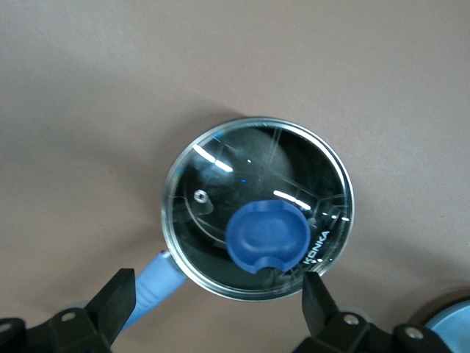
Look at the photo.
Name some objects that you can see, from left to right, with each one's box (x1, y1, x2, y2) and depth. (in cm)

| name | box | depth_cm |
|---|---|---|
| glass pot lid | [162, 117, 354, 301] | 27.4 |
| light blue round object | [225, 200, 311, 274] | 20.4 |

